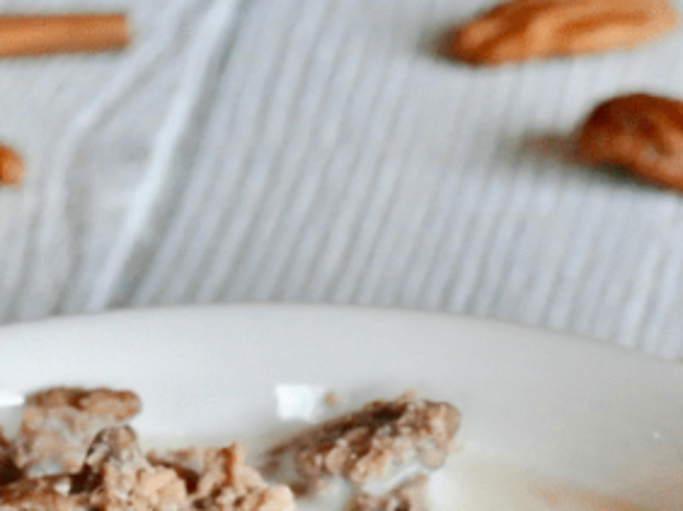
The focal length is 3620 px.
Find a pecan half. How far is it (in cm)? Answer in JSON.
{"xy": [563, 25], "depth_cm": 54.0}
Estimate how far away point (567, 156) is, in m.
0.521
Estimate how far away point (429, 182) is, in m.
0.515
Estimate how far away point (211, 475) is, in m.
0.369
